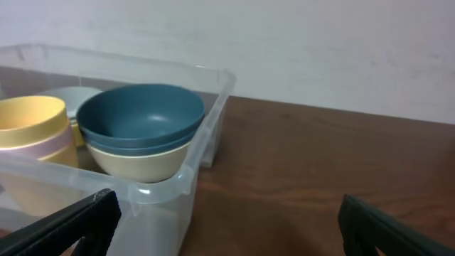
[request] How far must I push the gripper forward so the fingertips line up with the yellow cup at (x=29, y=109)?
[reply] 155 millimeters
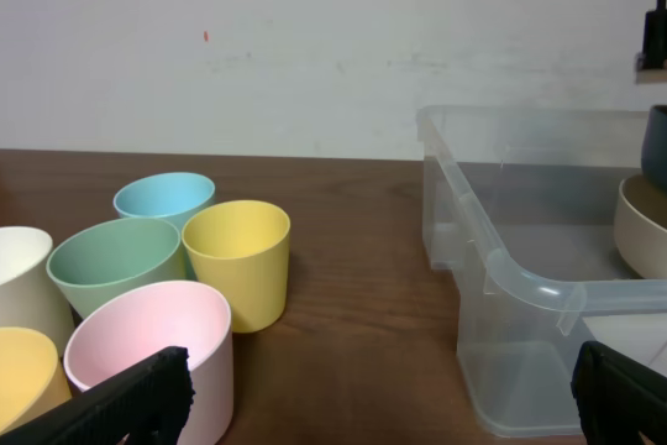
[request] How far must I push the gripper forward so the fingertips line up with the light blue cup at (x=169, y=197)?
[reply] 262 millimeters
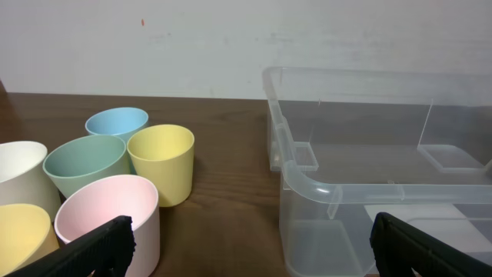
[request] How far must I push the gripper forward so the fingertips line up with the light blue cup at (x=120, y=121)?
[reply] 262 millimeters
